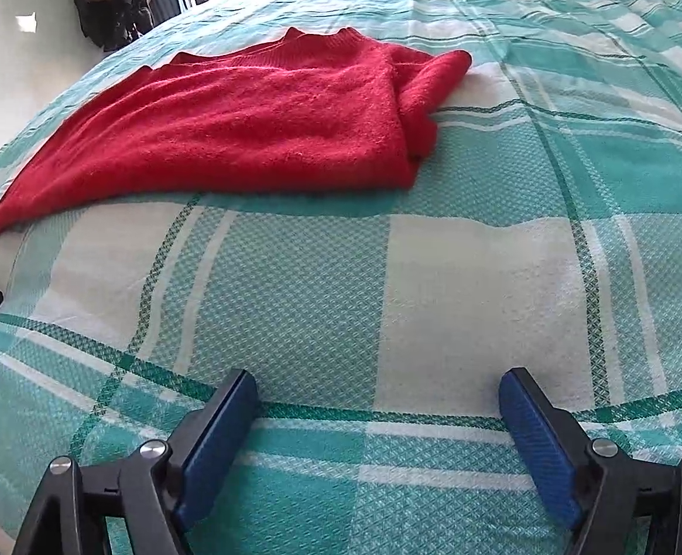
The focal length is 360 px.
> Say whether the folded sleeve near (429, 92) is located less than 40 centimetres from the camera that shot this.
yes
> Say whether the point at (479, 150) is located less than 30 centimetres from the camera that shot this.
yes
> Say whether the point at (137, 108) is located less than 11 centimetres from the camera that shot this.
no
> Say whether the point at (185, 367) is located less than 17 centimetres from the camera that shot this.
yes
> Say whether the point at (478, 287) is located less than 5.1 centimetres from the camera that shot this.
no
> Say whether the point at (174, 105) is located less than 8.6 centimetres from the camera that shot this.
no
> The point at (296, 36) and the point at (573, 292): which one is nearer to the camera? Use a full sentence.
Between the point at (296, 36) and the point at (573, 292), the one that comes first in depth is the point at (573, 292).
